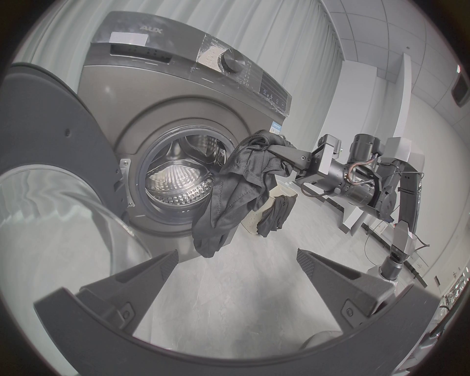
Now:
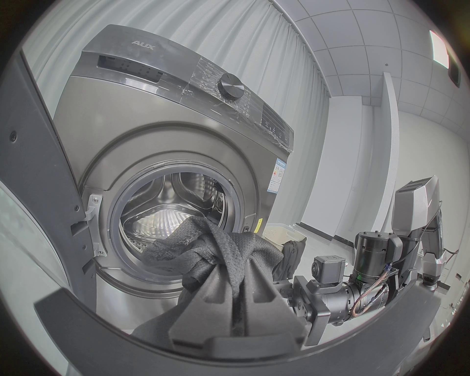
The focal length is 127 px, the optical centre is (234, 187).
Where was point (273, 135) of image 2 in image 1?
[270, 102]
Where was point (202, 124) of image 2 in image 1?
[208, 95]
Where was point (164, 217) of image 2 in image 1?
[171, 172]
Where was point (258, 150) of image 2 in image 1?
[256, 115]
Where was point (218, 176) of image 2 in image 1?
[221, 137]
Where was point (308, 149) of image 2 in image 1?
[312, 110]
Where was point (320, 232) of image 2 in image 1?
[314, 193]
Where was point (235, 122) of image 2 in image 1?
[236, 91]
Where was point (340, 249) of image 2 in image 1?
[330, 211]
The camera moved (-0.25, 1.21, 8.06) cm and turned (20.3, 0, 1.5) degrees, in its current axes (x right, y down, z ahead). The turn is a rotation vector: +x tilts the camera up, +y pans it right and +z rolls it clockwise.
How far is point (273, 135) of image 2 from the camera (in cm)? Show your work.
Same point in image 1: (270, 102)
Lens distortion: too large to triangulate
Depth ≈ 33.4 cm
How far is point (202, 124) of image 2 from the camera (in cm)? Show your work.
Same point in image 1: (208, 95)
Lens distortion: too large to triangulate
Depth ≈ 22.5 cm
